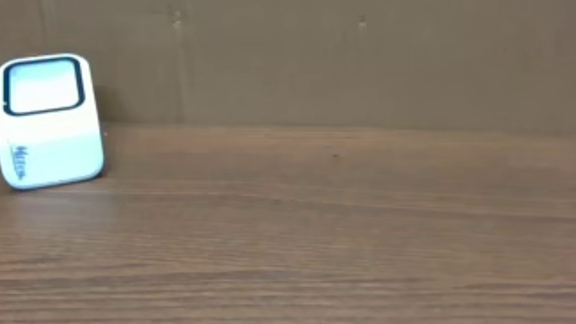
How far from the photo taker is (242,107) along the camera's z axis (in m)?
0.638

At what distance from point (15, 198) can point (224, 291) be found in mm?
234

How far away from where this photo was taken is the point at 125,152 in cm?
58.3

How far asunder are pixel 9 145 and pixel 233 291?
9.88 inches

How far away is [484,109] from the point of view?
0.614 m

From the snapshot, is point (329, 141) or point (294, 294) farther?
point (329, 141)

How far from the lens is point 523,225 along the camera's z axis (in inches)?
18.32

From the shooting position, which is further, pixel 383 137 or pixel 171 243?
pixel 383 137

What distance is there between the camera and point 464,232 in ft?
1.492

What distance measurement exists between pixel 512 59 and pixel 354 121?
6.73 inches

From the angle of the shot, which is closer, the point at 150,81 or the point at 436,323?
the point at 436,323

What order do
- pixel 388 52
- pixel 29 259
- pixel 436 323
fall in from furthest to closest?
pixel 388 52, pixel 29 259, pixel 436 323

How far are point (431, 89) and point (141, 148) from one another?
1.011ft

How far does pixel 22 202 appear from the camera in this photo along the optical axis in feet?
1.626

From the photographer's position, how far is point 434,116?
62.3 centimetres

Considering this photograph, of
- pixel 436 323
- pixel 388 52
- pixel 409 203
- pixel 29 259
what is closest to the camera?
pixel 436 323

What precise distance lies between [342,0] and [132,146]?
0.261 metres

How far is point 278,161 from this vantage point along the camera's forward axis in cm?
56.5

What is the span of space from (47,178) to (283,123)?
0.256 meters

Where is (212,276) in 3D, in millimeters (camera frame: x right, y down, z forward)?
(-54, 80, 406)

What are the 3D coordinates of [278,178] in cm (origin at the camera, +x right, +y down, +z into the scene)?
(-1.0, 1.5, 53.1)

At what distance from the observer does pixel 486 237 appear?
450mm

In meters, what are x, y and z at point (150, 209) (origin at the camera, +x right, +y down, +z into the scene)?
(-0.117, 0.040, 0.487)
